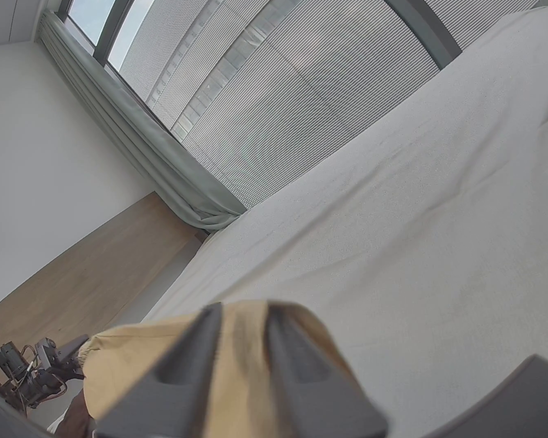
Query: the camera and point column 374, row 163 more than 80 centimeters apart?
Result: no
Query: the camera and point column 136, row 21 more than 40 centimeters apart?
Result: yes
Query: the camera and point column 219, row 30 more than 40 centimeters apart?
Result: yes
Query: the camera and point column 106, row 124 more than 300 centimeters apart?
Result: no
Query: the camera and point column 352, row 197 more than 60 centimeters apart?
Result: no
